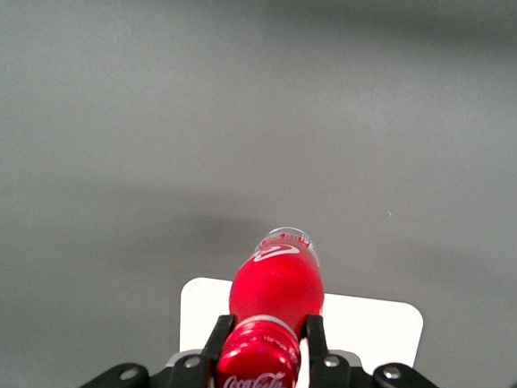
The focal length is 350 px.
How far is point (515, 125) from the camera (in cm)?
46.1
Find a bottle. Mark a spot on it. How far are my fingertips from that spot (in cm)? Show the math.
Where the fingertips would meet: pixel (266, 334), depth: about 15.5 cm
Bottle: pixel (276, 290), depth: about 15.5 cm
Ahead = object depth - fingertip depth = 15.5 - 15.5 = 0.0 cm
Right of the fingertips: about 0.5 cm
Down from the fingertips: about -2.0 cm
Total distance = sqrt(ahead^2 + right^2 + down^2) = sqrt(0.0^2 + 0.5^2 + (-2.0)^2) = 2.1 cm
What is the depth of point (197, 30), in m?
0.45
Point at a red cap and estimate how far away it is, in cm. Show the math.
Position in the image: (258, 363)
Edges: (220, 357), (297, 374)
Span in pixels = sqrt((297 - 220)^2 + (374 - 357)^2) = 79 px
Real span: about 2.6 cm
Depth = focal length * real span / span in pixels = 350 * 2.6 / 79 = 11.5 cm
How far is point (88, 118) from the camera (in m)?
0.48
